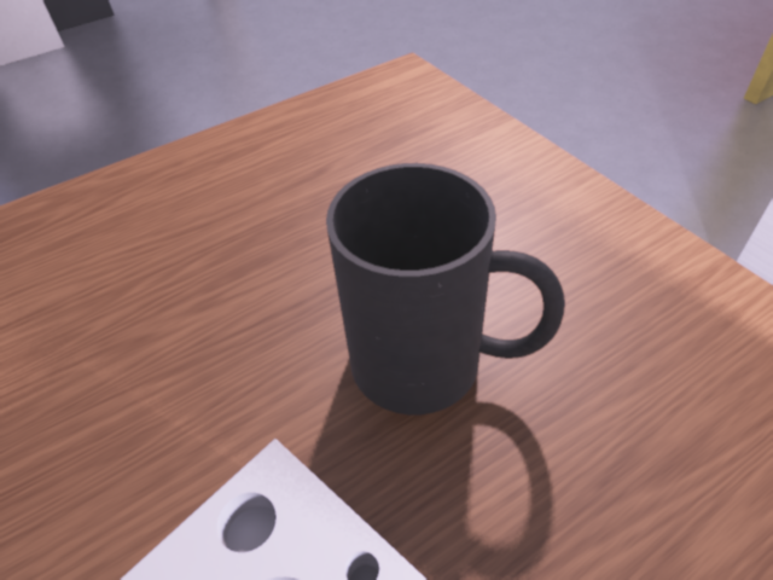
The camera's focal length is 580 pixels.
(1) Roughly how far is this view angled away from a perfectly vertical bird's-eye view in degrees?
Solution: 42
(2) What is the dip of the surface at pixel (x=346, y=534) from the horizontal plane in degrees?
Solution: 0
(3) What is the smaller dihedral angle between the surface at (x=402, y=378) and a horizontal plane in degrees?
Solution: 90
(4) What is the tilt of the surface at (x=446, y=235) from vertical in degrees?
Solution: 0
